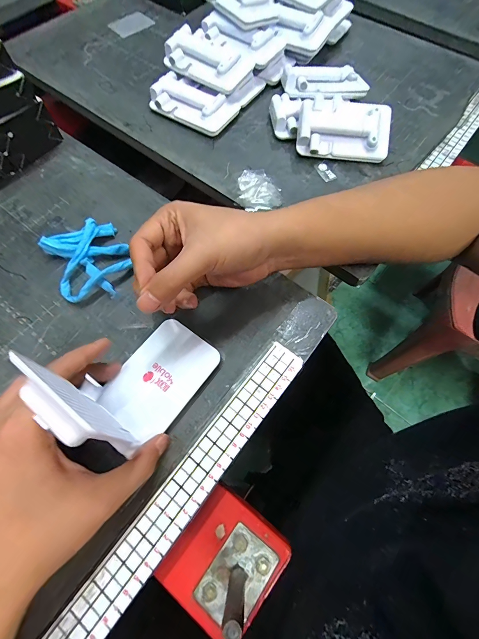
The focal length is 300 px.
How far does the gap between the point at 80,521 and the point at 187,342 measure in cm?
14.5

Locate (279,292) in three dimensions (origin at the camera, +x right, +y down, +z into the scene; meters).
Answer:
(0.040, -0.027, 0.303)

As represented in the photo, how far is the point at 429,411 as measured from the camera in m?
1.090

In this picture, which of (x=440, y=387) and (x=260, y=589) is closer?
(x=260, y=589)

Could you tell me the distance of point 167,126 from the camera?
1.301ft

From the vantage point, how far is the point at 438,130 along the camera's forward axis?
399 mm

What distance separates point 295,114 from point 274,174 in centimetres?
8.8

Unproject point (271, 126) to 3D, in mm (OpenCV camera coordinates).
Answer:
(42, -250, 393)

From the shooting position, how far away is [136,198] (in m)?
0.351

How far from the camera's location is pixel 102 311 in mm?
294

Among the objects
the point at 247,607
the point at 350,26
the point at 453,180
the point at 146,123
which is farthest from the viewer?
the point at 350,26

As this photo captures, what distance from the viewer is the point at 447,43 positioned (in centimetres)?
50.4

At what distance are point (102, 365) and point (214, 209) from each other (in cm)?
16.0

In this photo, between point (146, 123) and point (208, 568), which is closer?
point (208, 568)

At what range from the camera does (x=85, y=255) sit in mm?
306

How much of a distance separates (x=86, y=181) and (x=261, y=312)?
269 mm

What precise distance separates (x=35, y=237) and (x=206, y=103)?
0.263m

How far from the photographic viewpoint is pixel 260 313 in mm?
296

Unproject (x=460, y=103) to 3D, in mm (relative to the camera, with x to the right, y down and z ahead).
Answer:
(317, -309, 433)

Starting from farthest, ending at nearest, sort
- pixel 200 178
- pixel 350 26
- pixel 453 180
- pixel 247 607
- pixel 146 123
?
pixel 350 26, pixel 146 123, pixel 200 178, pixel 453 180, pixel 247 607

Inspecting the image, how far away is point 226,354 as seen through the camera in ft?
0.917

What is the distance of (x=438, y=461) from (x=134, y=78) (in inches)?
23.98

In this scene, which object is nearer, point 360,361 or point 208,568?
point 208,568
